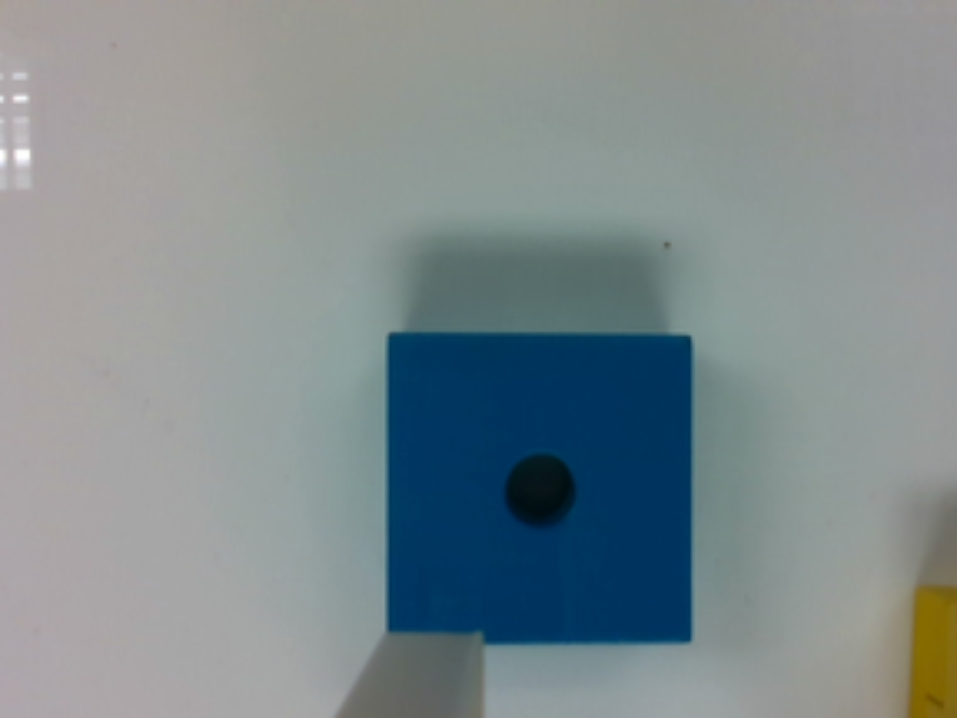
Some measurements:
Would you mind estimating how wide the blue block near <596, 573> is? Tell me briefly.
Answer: The blue block near <596, 573> has a width of 6.5 cm.
